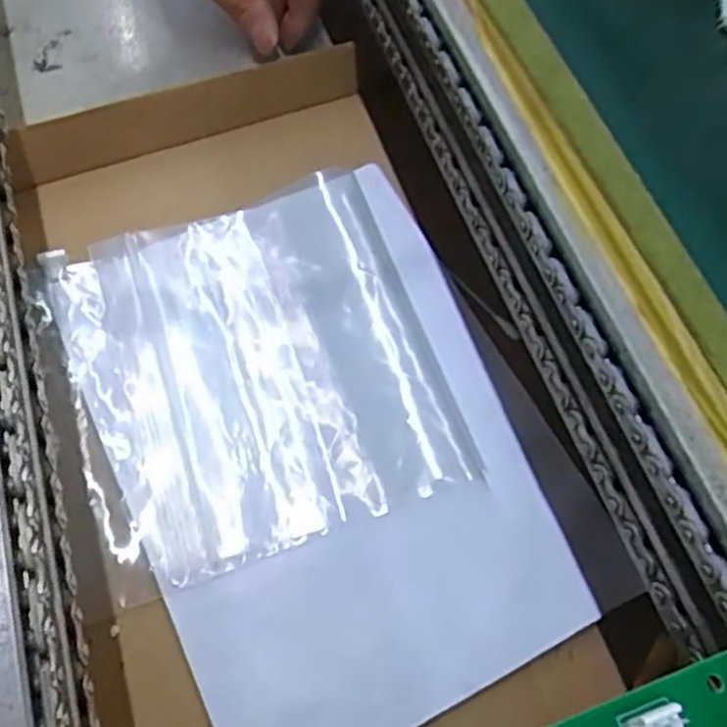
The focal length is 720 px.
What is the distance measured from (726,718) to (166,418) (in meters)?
0.21

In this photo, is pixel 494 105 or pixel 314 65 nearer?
pixel 494 105

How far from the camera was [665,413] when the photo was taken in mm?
193

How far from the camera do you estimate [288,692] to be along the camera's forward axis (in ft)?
0.82

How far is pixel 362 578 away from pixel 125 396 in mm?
118

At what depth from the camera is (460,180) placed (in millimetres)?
272

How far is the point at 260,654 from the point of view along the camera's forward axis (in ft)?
0.83

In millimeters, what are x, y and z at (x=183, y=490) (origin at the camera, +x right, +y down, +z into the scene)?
(-70, 49, 278)

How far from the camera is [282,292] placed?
31.6cm

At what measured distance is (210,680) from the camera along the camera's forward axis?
0.25 m

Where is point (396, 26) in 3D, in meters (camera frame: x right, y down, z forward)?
(0.013, -0.138, 0.294)

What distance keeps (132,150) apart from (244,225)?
0.07 meters

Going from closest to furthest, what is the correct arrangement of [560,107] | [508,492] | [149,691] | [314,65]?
[560,107] < [149,691] < [508,492] < [314,65]

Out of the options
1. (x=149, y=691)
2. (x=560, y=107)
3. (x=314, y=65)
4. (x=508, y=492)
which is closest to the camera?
(x=560, y=107)

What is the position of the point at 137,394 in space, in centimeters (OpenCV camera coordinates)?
(-9.1, 1.2, 28.7)

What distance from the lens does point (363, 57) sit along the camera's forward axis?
0.36 meters

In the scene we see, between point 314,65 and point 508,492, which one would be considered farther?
point 314,65

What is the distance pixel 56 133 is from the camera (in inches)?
12.96

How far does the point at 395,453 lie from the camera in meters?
0.28

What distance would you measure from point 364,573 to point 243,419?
79 millimetres

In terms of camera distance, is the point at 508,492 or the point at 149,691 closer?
the point at 149,691

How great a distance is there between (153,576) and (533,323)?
165 mm

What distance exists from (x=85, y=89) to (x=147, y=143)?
0.06 m
